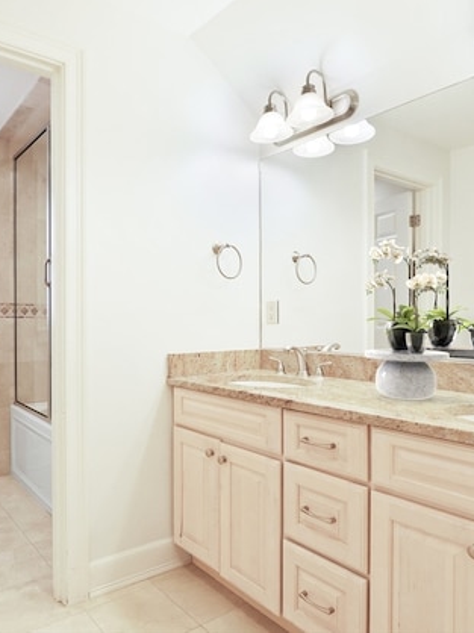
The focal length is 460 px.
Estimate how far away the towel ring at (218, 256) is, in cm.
217.8
